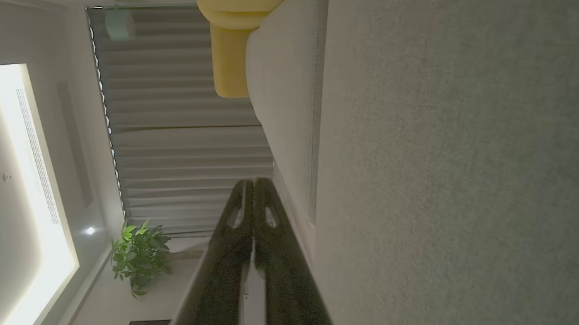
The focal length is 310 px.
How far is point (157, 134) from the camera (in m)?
3.912
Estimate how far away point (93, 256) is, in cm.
386.7
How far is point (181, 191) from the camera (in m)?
4.168
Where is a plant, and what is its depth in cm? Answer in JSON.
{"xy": [138, 256], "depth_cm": 347.7}
